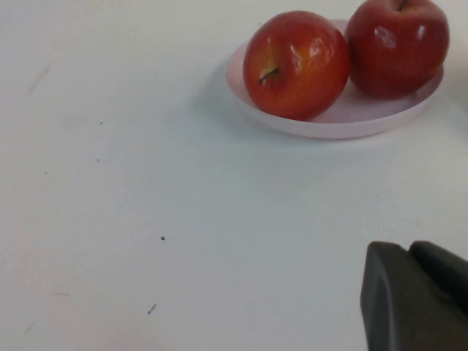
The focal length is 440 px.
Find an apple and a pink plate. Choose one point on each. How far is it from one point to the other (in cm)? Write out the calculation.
Apple: pixel (296, 60), depth ≈ 30.5 cm
Pink plate: pixel (358, 115), depth ≈ 35.7 cm
Gap in the image plane ≈ 6.5 cm
Depth gap = 35.7 − 30.5 = 5.2 cm
Distance = √(gap in the image plane² + depth gap²) = √(6.5² + 5.2²) = 8.3 cm
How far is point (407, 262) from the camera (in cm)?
9.6
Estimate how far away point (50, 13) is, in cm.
59.7
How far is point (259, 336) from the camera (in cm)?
23.1
